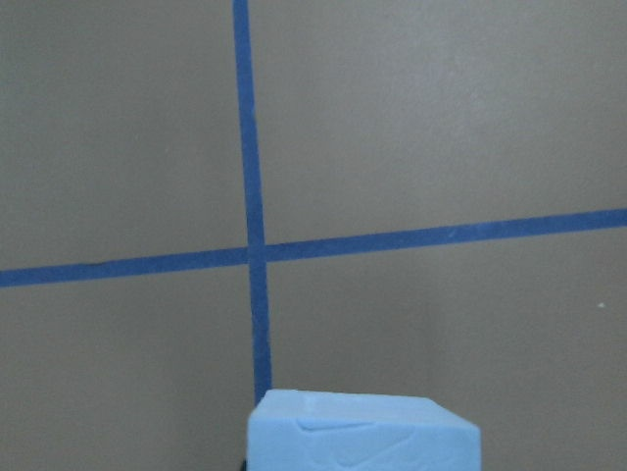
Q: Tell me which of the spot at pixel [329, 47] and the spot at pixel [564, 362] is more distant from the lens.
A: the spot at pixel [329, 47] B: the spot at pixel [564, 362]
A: A
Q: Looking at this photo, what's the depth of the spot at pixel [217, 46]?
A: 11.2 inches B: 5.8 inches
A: A
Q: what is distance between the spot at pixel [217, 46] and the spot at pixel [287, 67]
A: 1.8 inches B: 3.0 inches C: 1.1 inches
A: A
